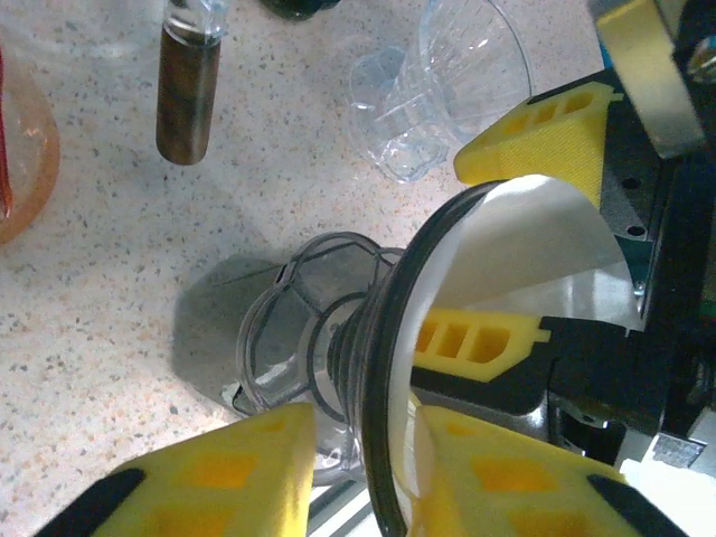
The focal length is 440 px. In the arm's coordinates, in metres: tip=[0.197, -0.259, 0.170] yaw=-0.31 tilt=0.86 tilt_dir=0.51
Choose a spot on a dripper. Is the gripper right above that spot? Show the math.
Dripper: at (285, 347)
Going straight down, the gripper lands at: (363, 427)
Error right in the picture ≈ 0.013 m (measured in the arm's xy plane; from this camera angle, the point appears left of the landing spot)
Error up in the picture ≈ 0.014 m
Picture right, in the arm's axes = (cos(yaw), sin(yaw)) = (cos(-0.31), sin(-0.31)) = (0.952, -0.305)
Picture up, in the arm's axes = (-sin(yaw), cos(yaw)) = (0.305, 0.952)
Move = error right × picture right + error up × picture up = 0.013 × (0.952, -0.305) + 0.014 × (0.305, 0.952) = (0.017, 0.009) m
New position = tip + move = (0.197, -0.259) + (0.017, 0.009) = (0.214, -0.250) m
Distance to move = √(0.017² + 0.009²) = 0.019 m
Lined up (within 0.02 m)? 0.019 < 0.02, so yes
